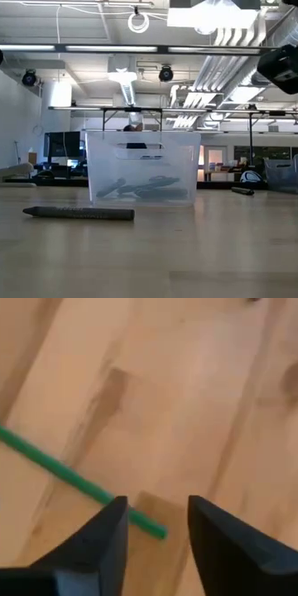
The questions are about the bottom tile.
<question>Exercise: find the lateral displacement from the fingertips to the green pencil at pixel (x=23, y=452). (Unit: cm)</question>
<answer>Left: 7 centimetres</answer>
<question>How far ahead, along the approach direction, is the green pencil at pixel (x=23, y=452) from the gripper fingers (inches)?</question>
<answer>About 2 inches</answer>
